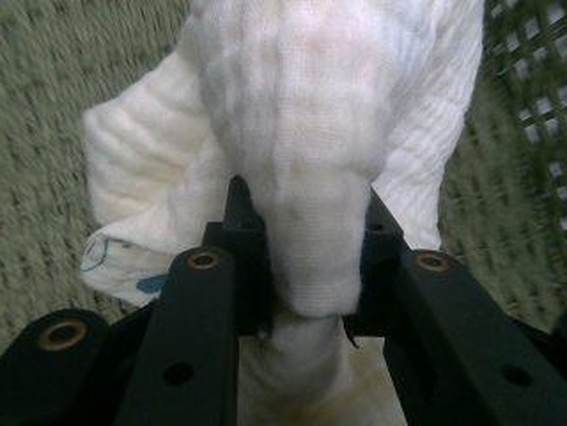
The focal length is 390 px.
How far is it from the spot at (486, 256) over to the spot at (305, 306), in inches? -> 4.6
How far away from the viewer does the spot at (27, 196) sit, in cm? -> 14.9
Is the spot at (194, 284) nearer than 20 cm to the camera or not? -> Yep.
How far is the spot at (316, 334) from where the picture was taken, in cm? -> 9.1
